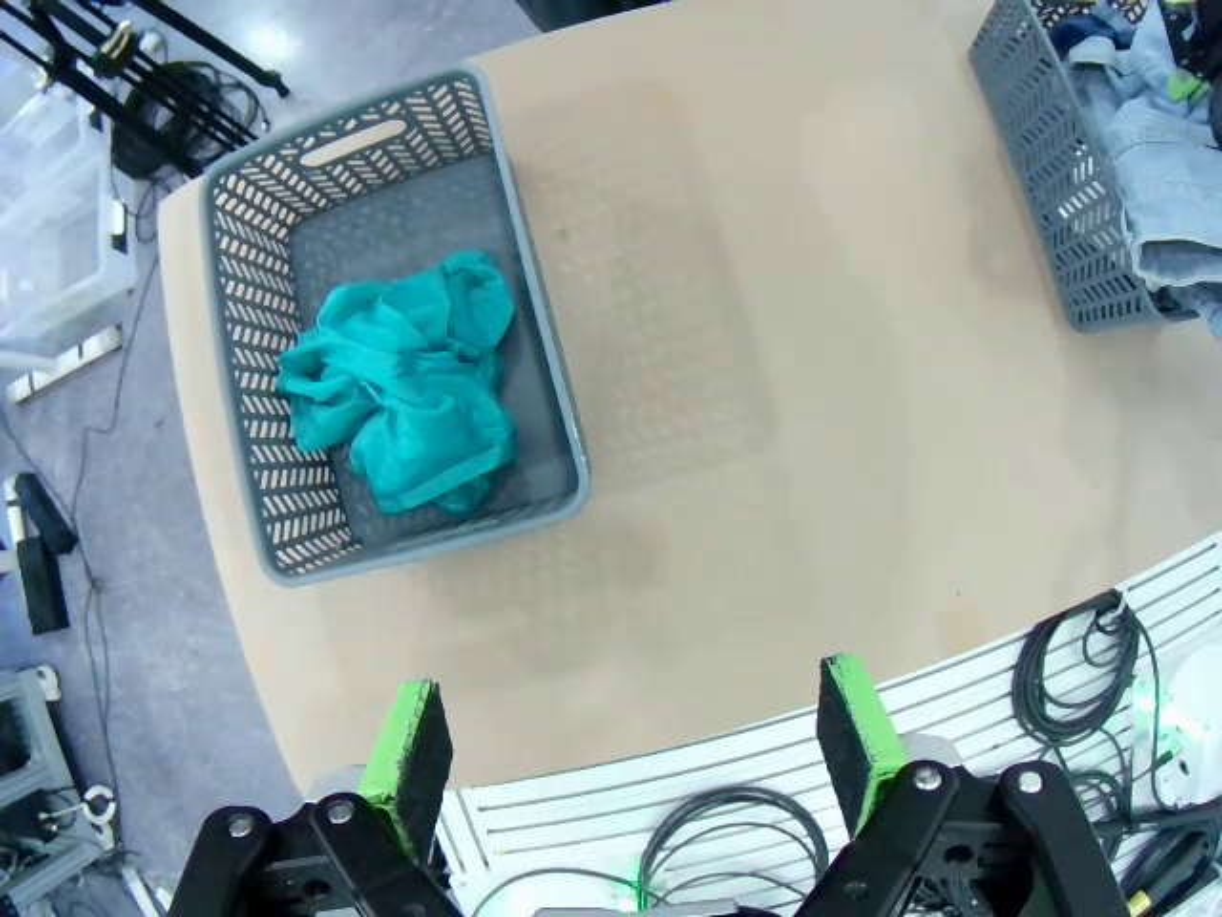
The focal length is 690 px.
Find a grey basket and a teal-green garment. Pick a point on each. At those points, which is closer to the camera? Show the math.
Grey basket: pixel (392, 182), depth ≈ 51.7 cm
Teal-green garment: pixel (396, 371), depth ≈ 39.9 cm
Compare the depths: 39.9 < 51.7
Closer to the camera: teal-green garment
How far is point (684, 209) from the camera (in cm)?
51.0
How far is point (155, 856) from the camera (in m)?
1.454
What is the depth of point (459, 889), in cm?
68.4
